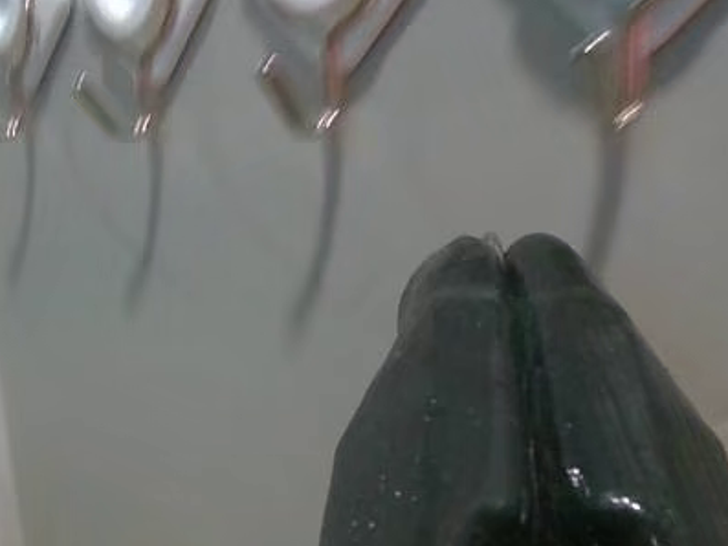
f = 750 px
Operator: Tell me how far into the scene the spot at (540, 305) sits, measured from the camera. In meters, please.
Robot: Roughly 0.075 meters
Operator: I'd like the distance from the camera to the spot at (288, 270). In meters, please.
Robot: Roughly 0.173 meters
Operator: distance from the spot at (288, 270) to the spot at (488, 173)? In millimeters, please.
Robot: Roughly 58 millimeters
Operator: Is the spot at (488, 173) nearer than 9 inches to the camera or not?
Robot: Yes
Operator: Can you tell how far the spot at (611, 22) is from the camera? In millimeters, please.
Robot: Roughly 112 millimeters
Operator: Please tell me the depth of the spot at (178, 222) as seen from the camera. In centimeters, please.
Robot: Roughly 19.4 centimeters
